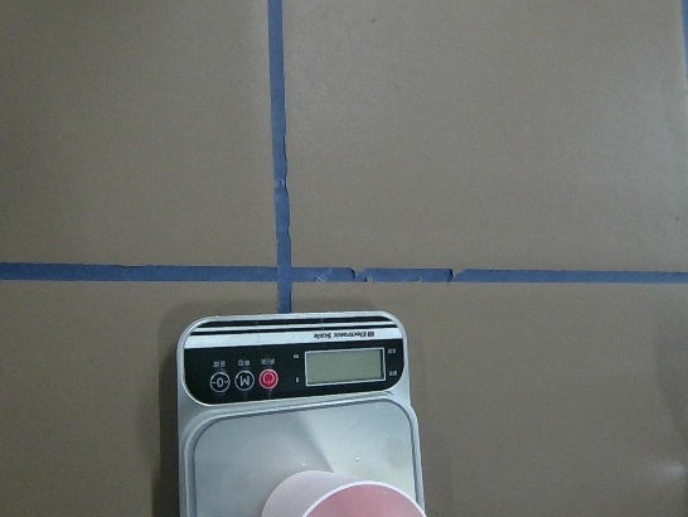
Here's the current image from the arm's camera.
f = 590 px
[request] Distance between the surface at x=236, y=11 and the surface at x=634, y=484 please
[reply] It's about 47 centimeters.
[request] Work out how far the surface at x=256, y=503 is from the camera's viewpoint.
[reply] Roughly 33 centimeters.
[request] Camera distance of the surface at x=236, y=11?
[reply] Maybe 40 centimeters.
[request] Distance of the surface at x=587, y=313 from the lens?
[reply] The camera is 47 centimeters from the surface at x=587, y=313.
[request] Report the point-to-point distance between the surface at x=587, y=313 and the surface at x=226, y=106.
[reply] Just about 32 centimeters.
